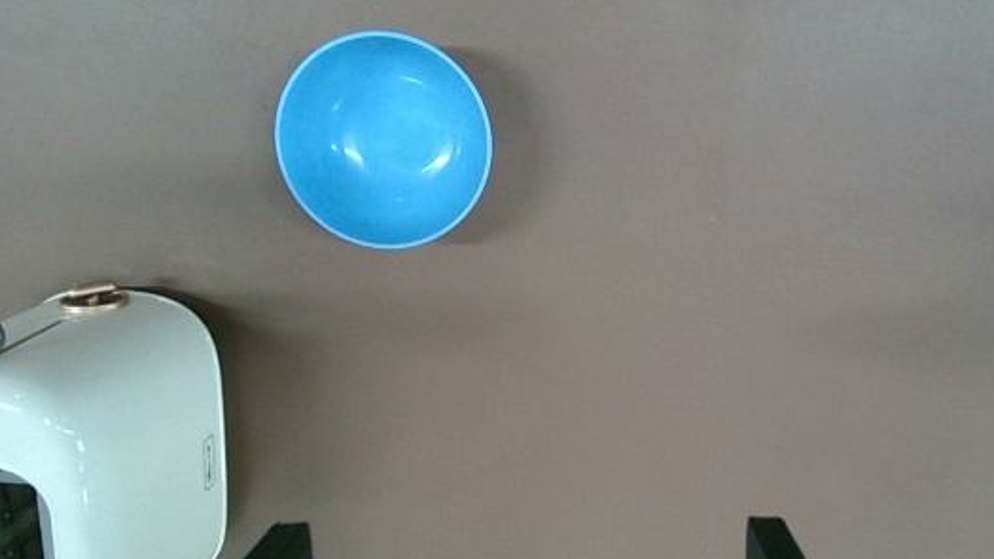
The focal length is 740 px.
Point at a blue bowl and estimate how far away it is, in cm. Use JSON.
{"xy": [385, 139], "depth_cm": 49.5}
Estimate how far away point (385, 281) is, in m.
0.534
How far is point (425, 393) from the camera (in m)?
0.556
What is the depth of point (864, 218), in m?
0.524
